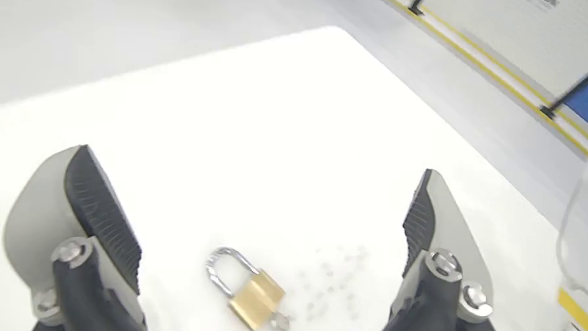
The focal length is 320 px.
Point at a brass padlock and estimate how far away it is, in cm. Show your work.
Position in the image: (259, 297)
Edge pixels: (211, 253), (287, 330)
Size in the image = sqrt((287 - 211)^2 + (330 - 253)^2) = 108 px
Real size ≈ 9.8 cm
Depth = focal length * real size / size in the image = 320 * 9.8 / 108 = 29.0 cm
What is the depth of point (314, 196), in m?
0.382
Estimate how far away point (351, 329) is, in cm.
30.3
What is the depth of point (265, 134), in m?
0.414
